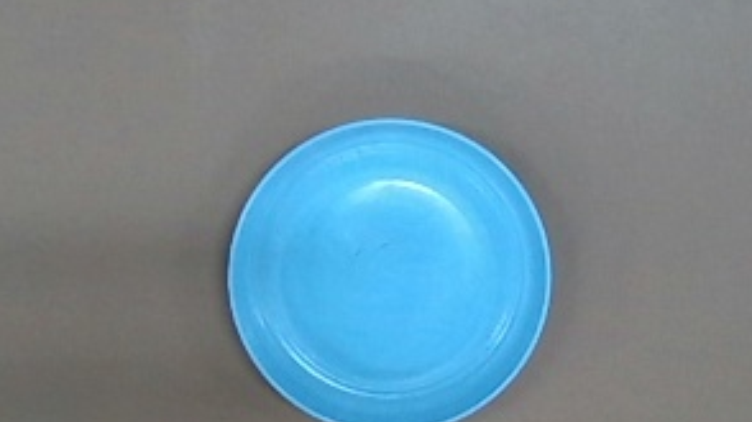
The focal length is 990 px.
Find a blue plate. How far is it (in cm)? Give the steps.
Location: (390, 267)
Opposite edges: (277, 164), (503, 391)
Size in the image = √((503 - 277)² + (391 - 164)²) = 320 px
True size ≈ 19.9 cm
Depth = focal length × true size / size in the image = 990 × 19.9 / 320 = 61.6 cm
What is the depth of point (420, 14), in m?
0.604
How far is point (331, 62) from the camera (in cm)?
60.9
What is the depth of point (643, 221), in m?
0.624
